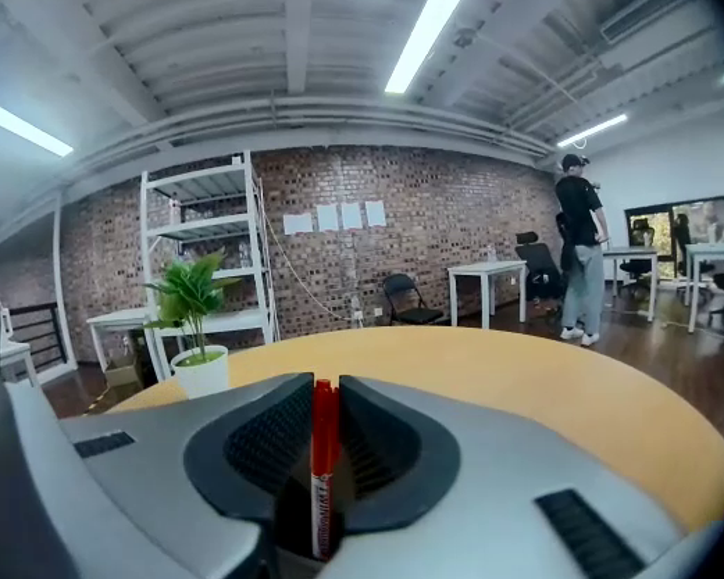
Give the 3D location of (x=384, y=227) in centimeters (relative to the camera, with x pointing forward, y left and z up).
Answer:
(221.7, -24.9, 67.3)

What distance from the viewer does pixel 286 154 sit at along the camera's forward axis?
1.866 meters

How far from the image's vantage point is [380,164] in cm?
216.4

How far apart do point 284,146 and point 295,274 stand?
137.7 cm

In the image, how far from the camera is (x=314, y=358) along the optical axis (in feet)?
1.592

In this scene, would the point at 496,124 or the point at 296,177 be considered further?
the point at 496,124

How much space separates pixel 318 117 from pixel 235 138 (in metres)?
0.926

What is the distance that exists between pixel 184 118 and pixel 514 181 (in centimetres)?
445.7

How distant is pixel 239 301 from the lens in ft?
6.207

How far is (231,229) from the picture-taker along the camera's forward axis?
1.651 m

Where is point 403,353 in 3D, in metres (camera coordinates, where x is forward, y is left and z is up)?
(0.473, -0.096, -0.146)

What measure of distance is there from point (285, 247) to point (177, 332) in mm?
1243

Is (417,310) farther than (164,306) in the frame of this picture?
Yes

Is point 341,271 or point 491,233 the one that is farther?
point 491,233

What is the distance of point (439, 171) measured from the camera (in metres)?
2.411

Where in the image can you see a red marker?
(323, 476)

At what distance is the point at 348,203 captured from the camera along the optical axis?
6.844 ft

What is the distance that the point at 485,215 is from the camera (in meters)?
2.660
